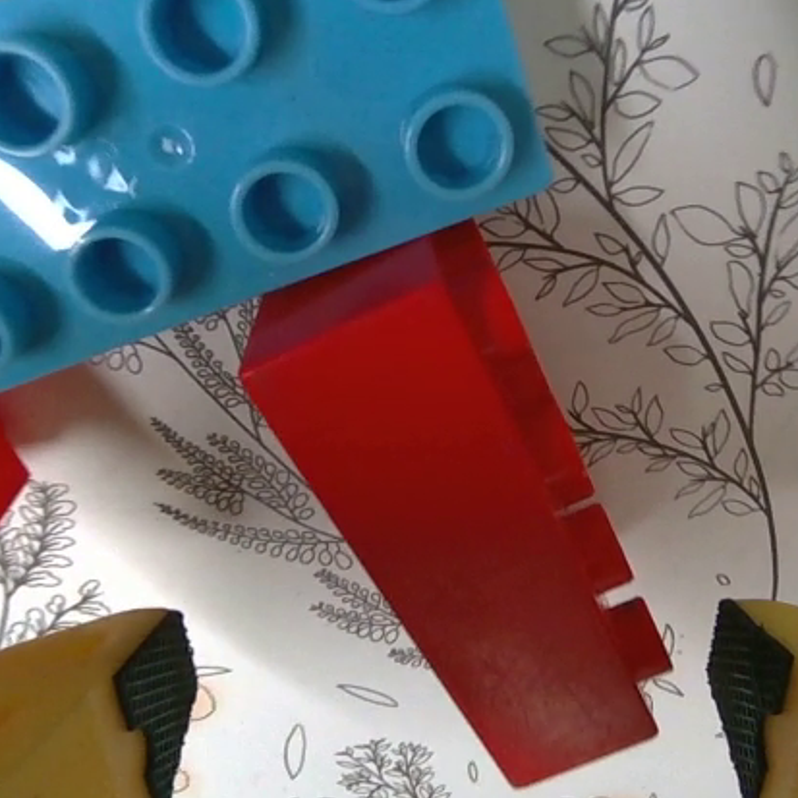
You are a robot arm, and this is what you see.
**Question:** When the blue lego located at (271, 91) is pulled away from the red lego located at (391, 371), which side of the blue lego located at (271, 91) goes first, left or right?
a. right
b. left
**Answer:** b

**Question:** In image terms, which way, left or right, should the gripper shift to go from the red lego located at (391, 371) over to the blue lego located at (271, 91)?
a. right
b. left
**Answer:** b

